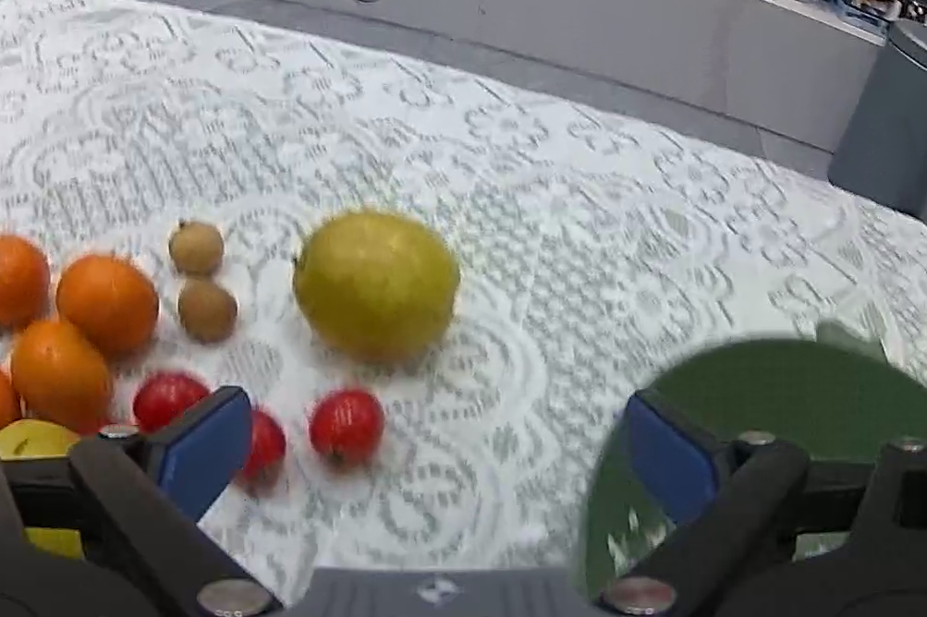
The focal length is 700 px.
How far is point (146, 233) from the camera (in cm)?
34.7
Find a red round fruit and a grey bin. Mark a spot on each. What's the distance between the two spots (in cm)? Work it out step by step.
Red round fruit: pixel (345, 427), depth ≈ 24.9 cm
Grey bin: pixel (924, 85), depth ≈ 109.3 cm
Offset in the image plane ≈ 104.9 cm
Depth offset = 109.3 - 24.9 = 84.4 cm
Total distance = sqrt(offset in the image plane^2 + depth offset^2) = sqrt(104.9^2 + 84.4^2) = 134.6 cm
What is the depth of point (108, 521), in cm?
6.9
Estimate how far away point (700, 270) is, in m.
0.391
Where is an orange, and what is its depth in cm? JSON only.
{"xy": [103, 294], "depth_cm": 26.0}
